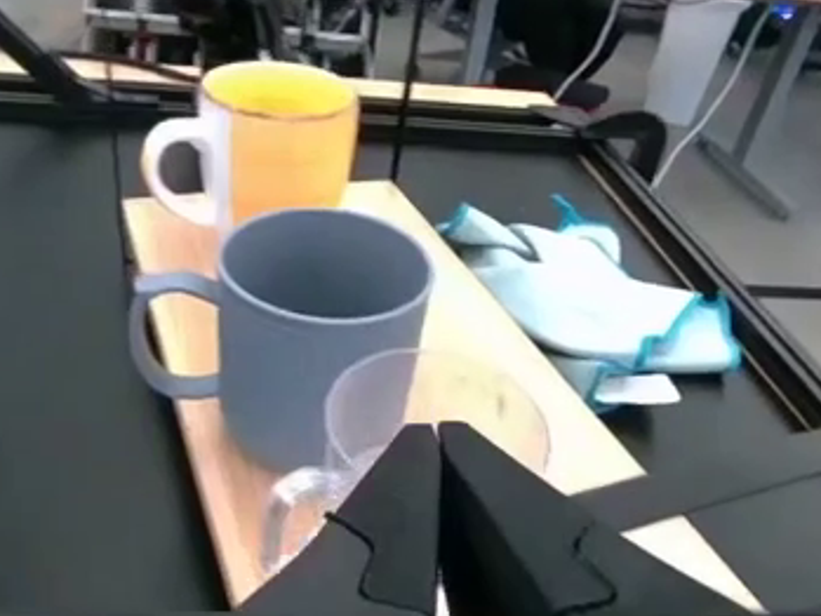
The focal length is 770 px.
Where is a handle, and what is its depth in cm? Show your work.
Pixel: (184, 130)
Edges: (167, 120), (193, 222)
Size in pixels = sqrt((193 - 167)^2 + (222 - 120)^2) = 105 px
Real size ≈ 6.0 cm
Depth = focal length * real size / size in pixels = 770 * 6.0 / 105 = 44.0 cm
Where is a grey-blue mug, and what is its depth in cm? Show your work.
Pixel: (321, 292)
Edges: (207, 396), (359, 214)
Size in pixels = sqrt((359 - 207)^2 + (396 - 214)^2) = 237 px
Real size ≈ 10.2 cm
Depth = focal length * real size / size in pixels = 770 * 10.2 / 237 = 33.1 cm
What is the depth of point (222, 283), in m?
0.282
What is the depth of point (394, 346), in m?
0.283
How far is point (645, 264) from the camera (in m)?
0.608
